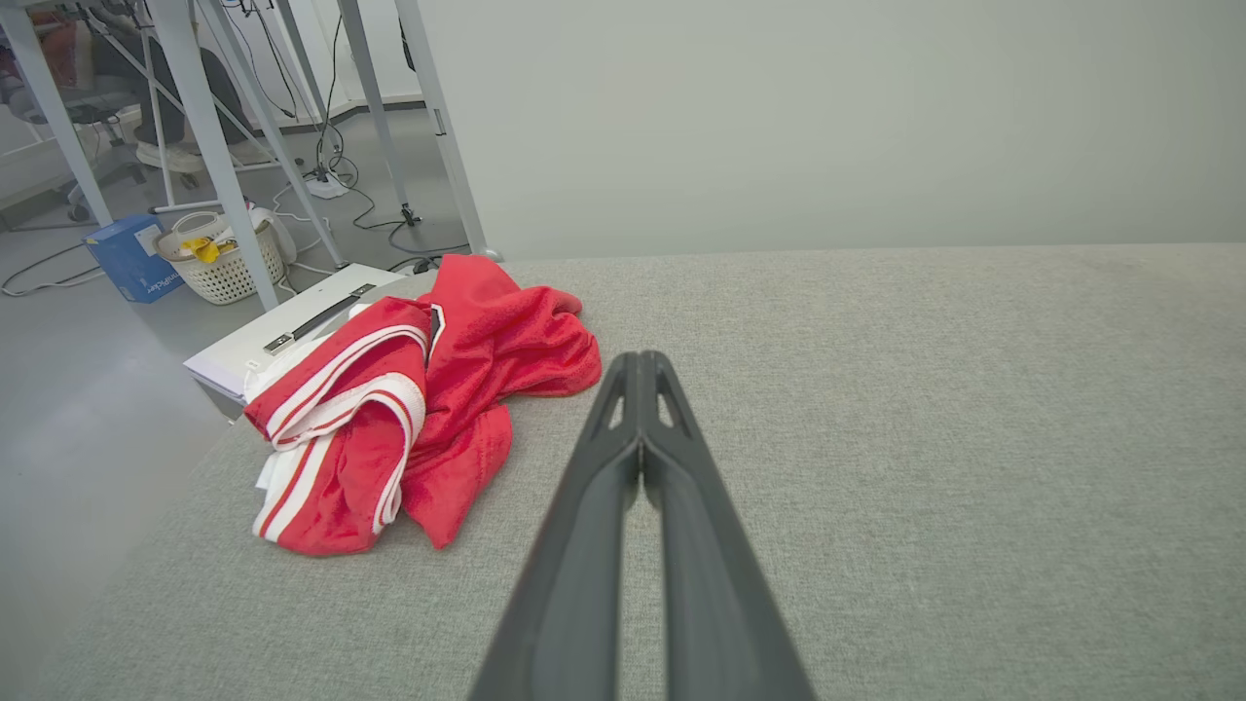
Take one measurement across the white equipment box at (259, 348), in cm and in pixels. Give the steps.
Actual size: about 30.5 cm
Endpoints: (206, 394), (358, 265)
Apparent size = sqrt((358 - 206)^2 + (394 - 265)^2) = 199 px
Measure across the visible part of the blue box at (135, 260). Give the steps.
Actual size: about 19.6 cm
Endpoints: (116, 221), (155, 299)
Apparent size = sqrt((155 - 116)^2 + (299 - 221)^2) = 87 px
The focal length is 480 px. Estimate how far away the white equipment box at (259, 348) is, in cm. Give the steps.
Depth = focal length * actual size / apparent size = 480 * 30.5 / 199 = 73.6 cm
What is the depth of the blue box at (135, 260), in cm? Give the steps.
Depth = focal length * actual size / apparent size = 480 * 19.6 / 87 = 108.1 cm
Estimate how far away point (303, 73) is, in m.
2.007
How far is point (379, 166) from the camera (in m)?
1.796
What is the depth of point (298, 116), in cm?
215.3
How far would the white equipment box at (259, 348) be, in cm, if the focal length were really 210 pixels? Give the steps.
Depth = focal length * actual size / apparent size = 210 * 30.5 / 199 = 32.2 cm
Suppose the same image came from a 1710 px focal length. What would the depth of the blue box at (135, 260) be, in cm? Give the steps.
Depth = focal length * actual size / apparent size = 1710 * 19.6 / 87 = 385.2 cm
